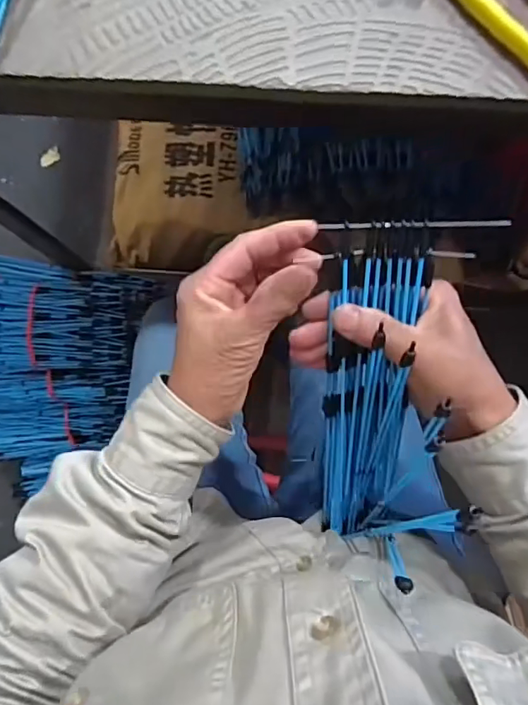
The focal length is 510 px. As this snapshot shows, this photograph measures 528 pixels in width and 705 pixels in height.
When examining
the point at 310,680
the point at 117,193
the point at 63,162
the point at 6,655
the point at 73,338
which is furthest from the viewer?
the point at 63,162

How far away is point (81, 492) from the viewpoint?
0.29 m

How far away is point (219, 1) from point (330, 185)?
0.39 meters

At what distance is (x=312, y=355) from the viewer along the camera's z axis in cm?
32.3

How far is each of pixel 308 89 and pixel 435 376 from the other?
198mm

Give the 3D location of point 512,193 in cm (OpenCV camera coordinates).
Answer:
(38.2, -24.3, 78.4)

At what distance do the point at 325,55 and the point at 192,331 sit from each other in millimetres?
200

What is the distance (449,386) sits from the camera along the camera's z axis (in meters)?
0.29

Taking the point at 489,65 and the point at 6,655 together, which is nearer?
the point at 6,655

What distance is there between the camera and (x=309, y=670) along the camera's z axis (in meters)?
0.20

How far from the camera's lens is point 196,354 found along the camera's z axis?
28.6cm

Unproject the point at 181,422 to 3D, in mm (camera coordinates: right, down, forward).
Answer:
(-47, 40, 285)

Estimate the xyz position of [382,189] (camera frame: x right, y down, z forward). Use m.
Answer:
(0.161, -0.219, 0.692)

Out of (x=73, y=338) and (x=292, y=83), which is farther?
(x=73, y=338)

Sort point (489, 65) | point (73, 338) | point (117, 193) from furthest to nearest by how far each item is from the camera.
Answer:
point (117, 193) > point (73, 338) > point (489, 65)

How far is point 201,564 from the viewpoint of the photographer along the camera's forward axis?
393 millimetres

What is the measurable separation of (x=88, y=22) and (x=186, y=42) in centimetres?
6.4

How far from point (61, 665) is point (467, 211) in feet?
2.60

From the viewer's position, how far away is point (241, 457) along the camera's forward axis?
52.5cm

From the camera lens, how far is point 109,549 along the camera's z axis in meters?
0.28

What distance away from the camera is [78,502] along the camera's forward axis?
0.28m

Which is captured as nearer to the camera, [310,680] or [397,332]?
[310,680]
